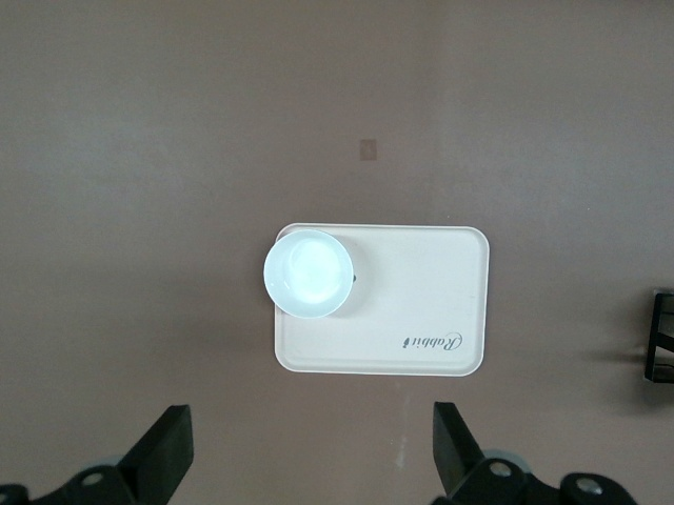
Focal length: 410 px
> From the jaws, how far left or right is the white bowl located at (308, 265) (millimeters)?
36 mm left
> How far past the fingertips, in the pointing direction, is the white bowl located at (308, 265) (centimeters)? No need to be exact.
~42 cm
